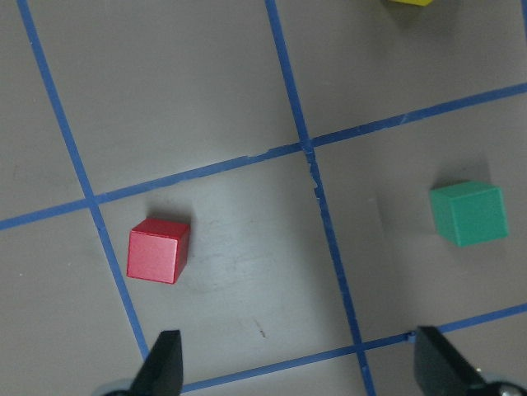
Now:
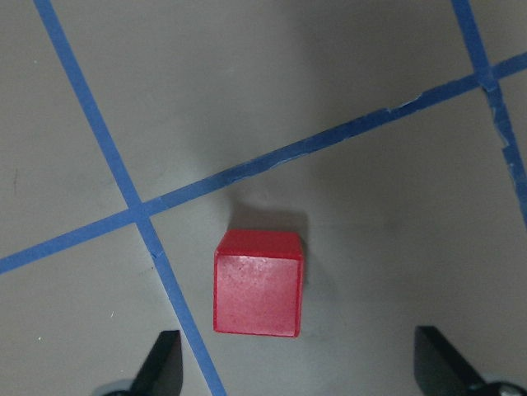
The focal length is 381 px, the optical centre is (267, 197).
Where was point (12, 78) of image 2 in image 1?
[19, 109]
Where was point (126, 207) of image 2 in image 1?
[84, 197]
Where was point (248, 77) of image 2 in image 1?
[165, 127]
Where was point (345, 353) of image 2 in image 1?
[213, 302]
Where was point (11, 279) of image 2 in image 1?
[5, 234]
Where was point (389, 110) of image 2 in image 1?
[249, 157]
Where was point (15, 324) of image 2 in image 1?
[5, 263]
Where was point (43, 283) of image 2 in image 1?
[26, 238]
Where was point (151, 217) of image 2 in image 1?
[99, 205]
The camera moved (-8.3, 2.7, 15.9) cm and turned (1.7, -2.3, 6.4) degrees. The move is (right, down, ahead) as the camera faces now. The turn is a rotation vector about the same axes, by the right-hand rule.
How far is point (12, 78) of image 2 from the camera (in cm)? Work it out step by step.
In image 1: (19, 109)
Lens distortion: small
Corrected for the turn = (19, 109) rotated by (-1.7, 2.3, -6.4) degrees = (34, 149)
Parallax in y = 149 - 78 = 71 px
Pixels from centre = 149 - 197 = -48 px
Depth = (focal length · move down - pixels from centre · move ahead) / parallax = (381 · 2.7 - (-48) · 15.9) / 71 = (1028.7 - (-763.2)) / 71 = 1791.9 / 71 = 25.2 cm
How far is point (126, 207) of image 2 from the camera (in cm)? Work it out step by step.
In image 1: (84, 197)
Lens distortion: small
Corrected for the turn = (84, 197) rotated by (-1.7, 2.3, -6.4) degrees = (104, 227)
Parallax in x = 104 - 126 = -22 px
Pixels from centre = 104 - 267 = -163 px
Depth = (focal length · move right - pixels from centre · move ahead) / parallax = (381 · (-8.3) - (-163) · 15.9) / (-22) = (-3162.3 - (-2591.7)) / (-22) = -570.6 / (-22) = 25.9 cm
